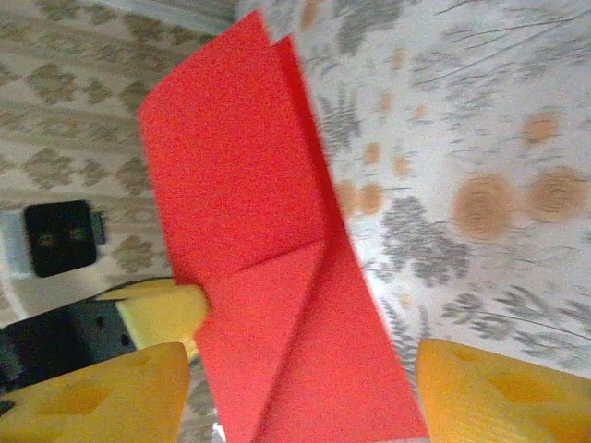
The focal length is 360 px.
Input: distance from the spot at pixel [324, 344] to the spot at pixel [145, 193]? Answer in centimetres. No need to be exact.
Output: The distance is about 60cm.
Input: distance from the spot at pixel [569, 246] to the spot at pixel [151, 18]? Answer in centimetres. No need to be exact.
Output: The distance is about 75cm.
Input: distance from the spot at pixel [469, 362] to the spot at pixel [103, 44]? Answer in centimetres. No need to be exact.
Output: The distance is about 76cm.
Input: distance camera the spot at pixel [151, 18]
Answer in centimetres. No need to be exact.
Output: About 67cm.
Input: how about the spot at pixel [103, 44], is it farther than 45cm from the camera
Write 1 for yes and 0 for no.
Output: 1
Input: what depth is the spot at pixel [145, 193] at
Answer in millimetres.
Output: Somewhere near 662mm.
